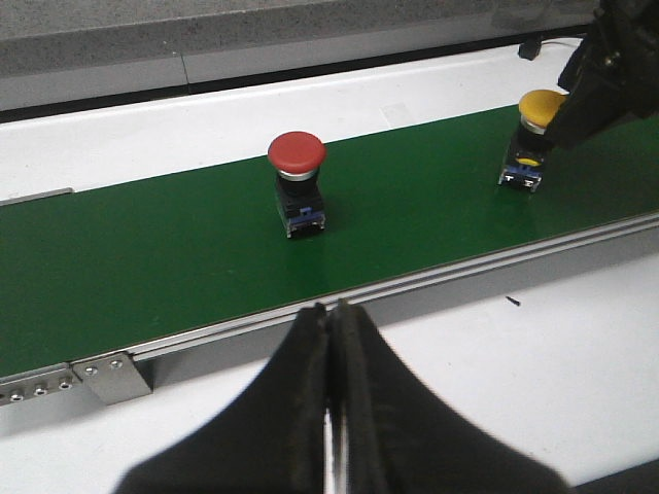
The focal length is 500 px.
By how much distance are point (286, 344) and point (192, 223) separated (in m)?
0.30

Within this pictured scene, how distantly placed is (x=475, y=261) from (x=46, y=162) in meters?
0.43

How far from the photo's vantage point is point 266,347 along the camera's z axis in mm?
397

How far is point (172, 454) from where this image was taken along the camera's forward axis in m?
0.06

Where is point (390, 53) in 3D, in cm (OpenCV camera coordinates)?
(7.5, -21.2, 62.7)

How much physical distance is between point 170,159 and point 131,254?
0.595 feet

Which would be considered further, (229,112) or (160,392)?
(229,112)

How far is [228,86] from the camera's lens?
601mm

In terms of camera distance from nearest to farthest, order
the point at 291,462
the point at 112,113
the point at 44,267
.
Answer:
1. the point at 291,462
2. the point at 44,267
3. the point at 112,113

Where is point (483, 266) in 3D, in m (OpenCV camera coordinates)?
(0.113, 0.031, 0.375)

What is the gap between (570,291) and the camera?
0.43 metres

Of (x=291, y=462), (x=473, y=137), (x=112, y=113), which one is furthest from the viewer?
(x=112, y=113)

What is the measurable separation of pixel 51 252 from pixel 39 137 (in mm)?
232

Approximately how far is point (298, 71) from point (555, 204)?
34.9cm

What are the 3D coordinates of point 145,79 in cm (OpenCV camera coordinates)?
(-20.7, -16.2, 57.0)

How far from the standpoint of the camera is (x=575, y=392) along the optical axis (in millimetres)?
373

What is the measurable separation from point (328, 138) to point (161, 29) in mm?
203

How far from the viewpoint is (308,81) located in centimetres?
60.6

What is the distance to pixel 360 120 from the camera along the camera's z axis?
1.848 feet

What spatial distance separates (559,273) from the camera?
1.441 ft

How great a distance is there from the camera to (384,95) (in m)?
0.59

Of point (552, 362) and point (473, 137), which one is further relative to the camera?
point (473, 137)

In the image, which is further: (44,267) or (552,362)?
(552,362)
